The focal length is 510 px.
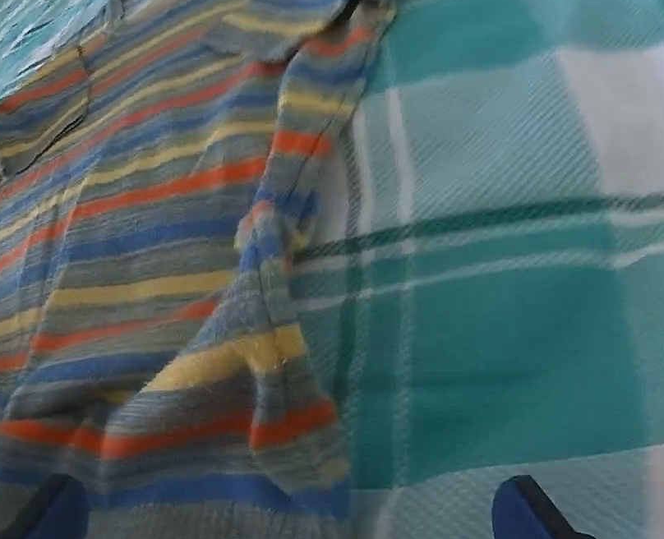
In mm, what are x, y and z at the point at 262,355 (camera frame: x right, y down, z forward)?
(-24, 29, 170)

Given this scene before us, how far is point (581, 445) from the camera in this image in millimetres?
124

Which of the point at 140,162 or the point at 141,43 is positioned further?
the point at 141,43

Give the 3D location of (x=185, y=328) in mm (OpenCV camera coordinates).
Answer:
(-62, 24, 208)

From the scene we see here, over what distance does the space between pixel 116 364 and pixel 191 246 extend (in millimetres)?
66

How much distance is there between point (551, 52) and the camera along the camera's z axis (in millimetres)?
203

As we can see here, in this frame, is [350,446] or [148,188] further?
[148,188]

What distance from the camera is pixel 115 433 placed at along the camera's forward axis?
0.19 metres

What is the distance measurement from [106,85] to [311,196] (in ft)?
0.85

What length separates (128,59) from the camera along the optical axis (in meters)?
0.37

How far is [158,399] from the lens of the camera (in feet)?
0.59

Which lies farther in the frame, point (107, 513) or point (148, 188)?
point (148, 188)

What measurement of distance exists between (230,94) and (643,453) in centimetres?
26.7

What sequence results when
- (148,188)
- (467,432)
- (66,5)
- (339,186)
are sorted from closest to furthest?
(467,432) → (339,186) → (148,188) → (66,5)

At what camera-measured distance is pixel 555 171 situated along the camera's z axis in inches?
6.98

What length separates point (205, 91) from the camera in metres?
0.29

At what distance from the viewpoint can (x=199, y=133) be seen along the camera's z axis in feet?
0.90

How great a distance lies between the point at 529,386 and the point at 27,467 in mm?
217

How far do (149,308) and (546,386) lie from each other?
173mm

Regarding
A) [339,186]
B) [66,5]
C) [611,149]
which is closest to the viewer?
[611,149]

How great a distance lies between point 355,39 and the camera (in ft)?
0.86

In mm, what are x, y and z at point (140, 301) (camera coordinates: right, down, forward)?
(-91, 14, 229)

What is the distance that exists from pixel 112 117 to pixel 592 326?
330 millimetres
